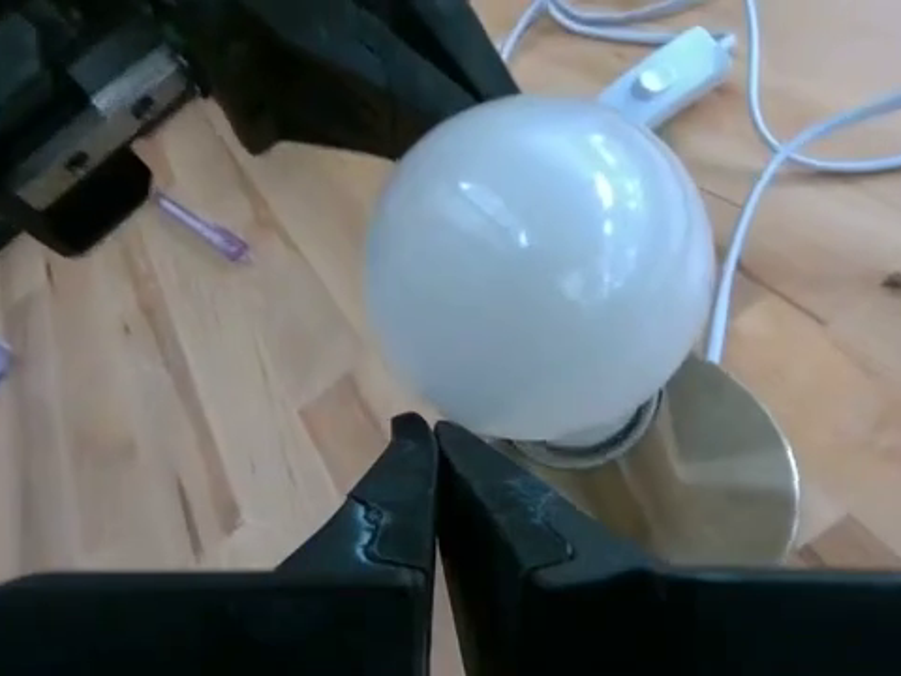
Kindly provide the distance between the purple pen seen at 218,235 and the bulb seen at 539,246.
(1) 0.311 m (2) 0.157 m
(1) 0.311 m

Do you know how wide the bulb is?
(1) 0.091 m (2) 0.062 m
(2) 0.062 m

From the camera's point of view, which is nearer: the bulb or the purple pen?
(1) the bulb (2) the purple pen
(1) the bulb

